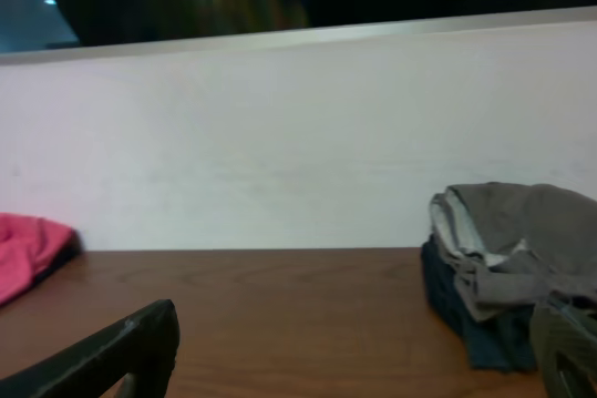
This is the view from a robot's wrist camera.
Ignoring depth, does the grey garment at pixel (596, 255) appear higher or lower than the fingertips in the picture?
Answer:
higher
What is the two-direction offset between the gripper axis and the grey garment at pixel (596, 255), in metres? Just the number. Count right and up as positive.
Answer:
(+0.281, -0.161)
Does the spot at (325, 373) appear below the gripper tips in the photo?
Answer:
yes
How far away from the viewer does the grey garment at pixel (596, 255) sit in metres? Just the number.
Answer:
0.410
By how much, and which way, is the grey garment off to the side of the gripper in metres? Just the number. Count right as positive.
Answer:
+0.281
